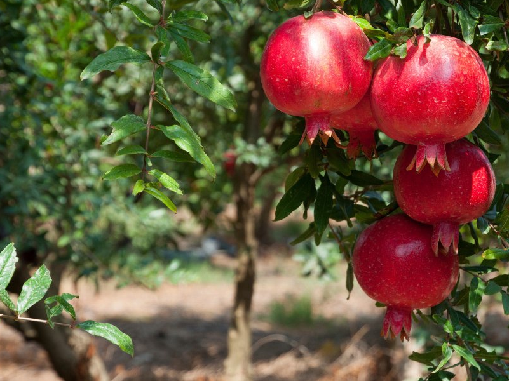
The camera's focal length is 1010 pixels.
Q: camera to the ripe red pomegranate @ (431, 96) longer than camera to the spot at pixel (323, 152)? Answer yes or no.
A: no
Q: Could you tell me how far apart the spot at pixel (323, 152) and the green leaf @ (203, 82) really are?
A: 156 mm
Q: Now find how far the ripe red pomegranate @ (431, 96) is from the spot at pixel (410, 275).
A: 169 mm
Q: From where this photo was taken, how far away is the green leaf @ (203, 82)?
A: 787 mm
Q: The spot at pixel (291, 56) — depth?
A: 742 mm
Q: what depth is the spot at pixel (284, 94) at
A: 748 mm
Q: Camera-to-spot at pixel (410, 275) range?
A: 824 mm
